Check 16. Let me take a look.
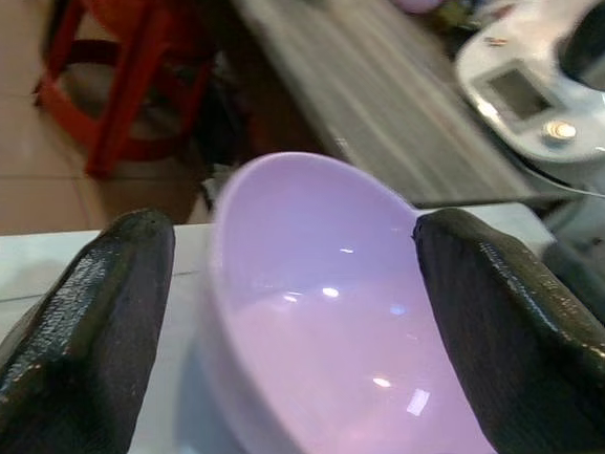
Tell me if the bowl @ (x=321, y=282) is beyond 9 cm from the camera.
Yes
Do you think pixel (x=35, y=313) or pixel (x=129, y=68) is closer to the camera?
Pixel (x=35, y=313)
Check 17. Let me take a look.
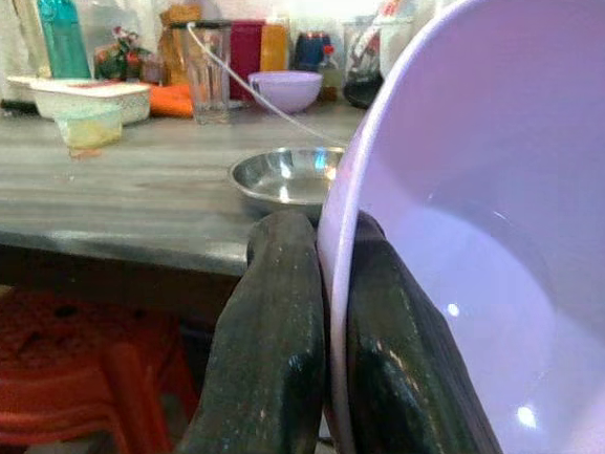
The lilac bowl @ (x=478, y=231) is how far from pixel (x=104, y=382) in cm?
60.1 cm
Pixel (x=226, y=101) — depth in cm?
71.0 cm
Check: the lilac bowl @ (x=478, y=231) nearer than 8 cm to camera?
No
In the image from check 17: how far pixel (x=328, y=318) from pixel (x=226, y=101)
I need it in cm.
69.6 cm
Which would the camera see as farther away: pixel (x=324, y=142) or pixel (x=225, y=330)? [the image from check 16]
Pixel (x=324, y=142)
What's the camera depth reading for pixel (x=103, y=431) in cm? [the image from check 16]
6.4 cm
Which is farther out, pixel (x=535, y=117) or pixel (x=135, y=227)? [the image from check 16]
Pixel (x=535, y=117)
